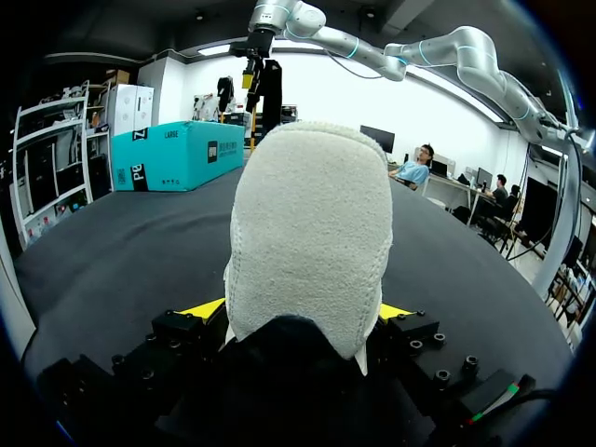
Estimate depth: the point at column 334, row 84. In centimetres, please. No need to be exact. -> about 249 centimetres
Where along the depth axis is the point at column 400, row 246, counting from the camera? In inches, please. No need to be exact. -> about 10 inches
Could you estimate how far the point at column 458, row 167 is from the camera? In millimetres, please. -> about 2807 millimetres
